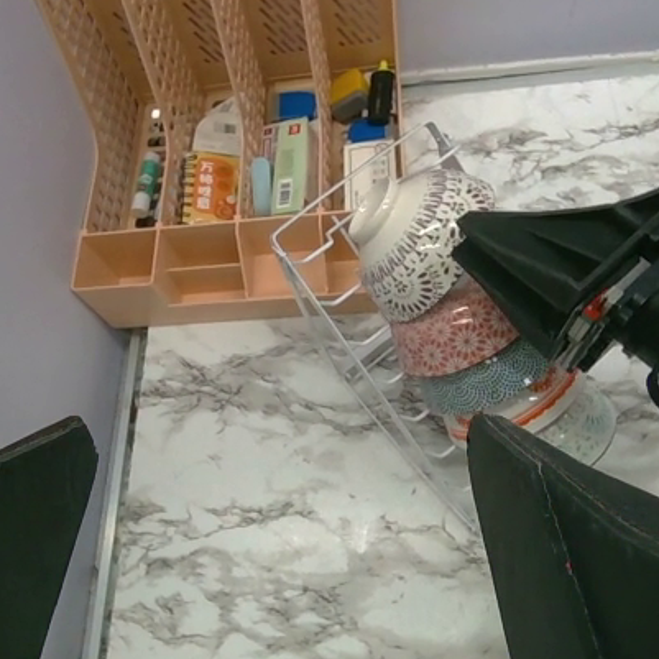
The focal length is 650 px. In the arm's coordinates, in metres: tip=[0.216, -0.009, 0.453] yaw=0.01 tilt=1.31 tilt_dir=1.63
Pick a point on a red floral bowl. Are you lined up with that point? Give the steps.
Red floral bowl: pixel (464, 331)
Going straight down, the gripper lands at: (392, 586)
Offset right in the image ≈ 0.065 m
Offset up in the image ≈ 0.139 m
Image right, in the arm's axes = (cos(yaw), sin(yaw)) = (cos(0.01), sin(0.01)) = (1.000, 0.010)
Image up, in the arm's axes = (-sin(yaw), cos(yaw)) = (-0.010, 1.000)
Move = offset right × image right + offset up × image up = 0.065 × (1.000, 0.010) + 0.139 × (-0.010, 1.000) = (0.064, 0.140) m
Goal = tip + move = (0.216, -0.009) + (0.064, 0.140) = (0.280, 0.131) m
Distance to move = √(0.064² + 0.140²) = 0.154 m
Lined up (within 0.02 m)? 0.154 ≥ 0.02, so no
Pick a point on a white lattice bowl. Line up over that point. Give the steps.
White lattice bowl: pixel (406, 234)
Going straight down, the gripper lands at: (392, 586)
Offset right in the image ≈ 0.034 m
Offset up in the image ≈ 0.190 m
Image right, in the arm's axes = (cos(yaw), sin(yaw)) = (cos(0.01), sin(0.01)) = (1.000, 0.010)
Image up, in the arm's axes = (-sin(yaw), cos(yaw)) = (-0.010, 1.000)
Move = offset right × image right + offset up × image up = 0.034 × (1.000, 0.010) + 0.190 × (-0.010, 1.000) = (0.032, 0.190) m
Goal = tip + move = (0.216, -0.009) + (0.032, 0.190) = (0.248, 0.181) m
Distance to move = √(0.032² + 0.190²) = 0.193 m
Lined up before moving (within 0.02 m)? 0.193 ≥ 0.02, so no
